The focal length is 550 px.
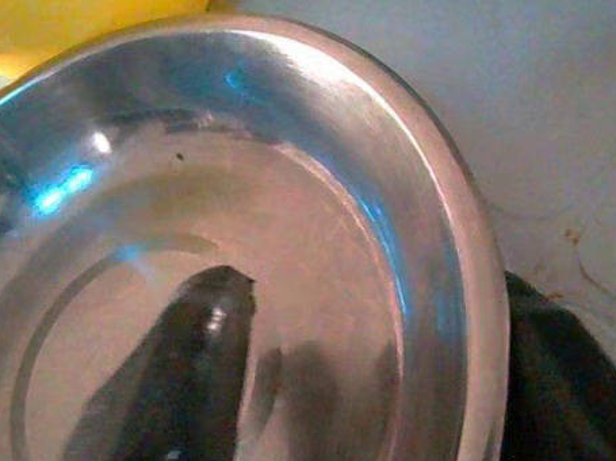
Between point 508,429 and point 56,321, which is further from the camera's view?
point 56,321

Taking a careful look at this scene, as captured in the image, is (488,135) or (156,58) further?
(156,58)

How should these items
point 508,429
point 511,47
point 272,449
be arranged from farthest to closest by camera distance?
1. point 511,47
2. point 272,449
3. point 508,429

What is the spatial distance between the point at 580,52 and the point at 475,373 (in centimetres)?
8.7

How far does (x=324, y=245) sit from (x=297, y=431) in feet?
0.134

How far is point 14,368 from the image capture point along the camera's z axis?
151 millimetres

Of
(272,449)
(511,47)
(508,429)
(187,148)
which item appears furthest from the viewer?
(187,148)

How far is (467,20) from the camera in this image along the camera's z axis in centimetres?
13.9

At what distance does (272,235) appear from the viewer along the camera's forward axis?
133mm

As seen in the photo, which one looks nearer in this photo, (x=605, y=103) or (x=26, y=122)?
(x=605, y=103)

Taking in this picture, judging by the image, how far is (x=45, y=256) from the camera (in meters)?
0.165

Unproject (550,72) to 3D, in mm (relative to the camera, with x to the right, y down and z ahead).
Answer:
(53, -35, 123)

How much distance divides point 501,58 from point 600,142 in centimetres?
3.2

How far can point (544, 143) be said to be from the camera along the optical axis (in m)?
0.115

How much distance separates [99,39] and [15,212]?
0.058 metres

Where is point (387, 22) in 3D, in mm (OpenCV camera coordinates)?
(21, -55, 147)

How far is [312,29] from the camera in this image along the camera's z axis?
0.394 ft

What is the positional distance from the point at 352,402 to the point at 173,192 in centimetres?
8.3

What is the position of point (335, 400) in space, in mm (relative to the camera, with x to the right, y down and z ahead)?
(5, 34, 107)

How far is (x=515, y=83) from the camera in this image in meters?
0.124

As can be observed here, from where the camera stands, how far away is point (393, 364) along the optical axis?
0.102m

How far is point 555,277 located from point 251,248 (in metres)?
0.068

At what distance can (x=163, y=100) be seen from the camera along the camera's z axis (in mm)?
151
